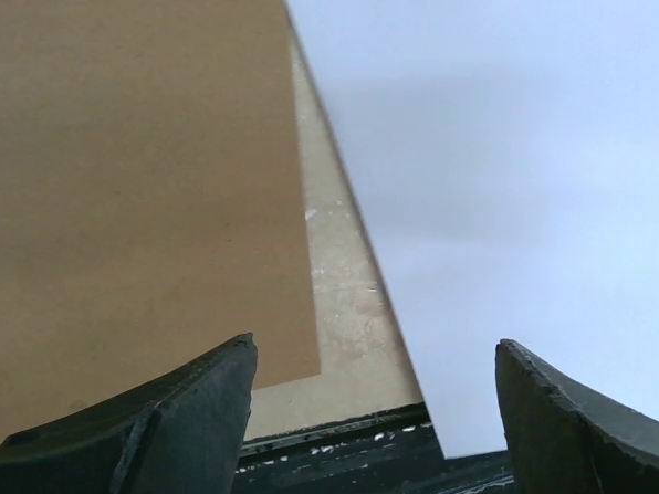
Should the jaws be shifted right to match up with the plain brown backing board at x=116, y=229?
No

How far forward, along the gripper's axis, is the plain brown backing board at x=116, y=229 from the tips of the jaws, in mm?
~66 millimeters

